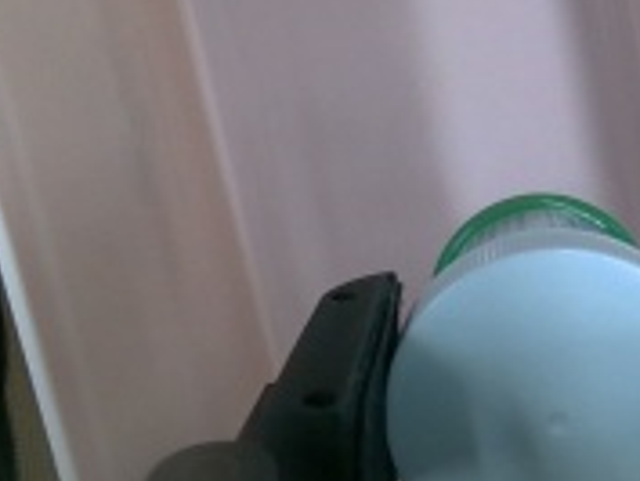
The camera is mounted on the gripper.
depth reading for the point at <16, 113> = 165 mm
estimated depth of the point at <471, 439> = 86 mm
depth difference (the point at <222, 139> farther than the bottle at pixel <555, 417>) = 190 mm
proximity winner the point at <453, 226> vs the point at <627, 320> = the point at <627, 320>
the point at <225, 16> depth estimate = 269 mm
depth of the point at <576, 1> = 246 mm
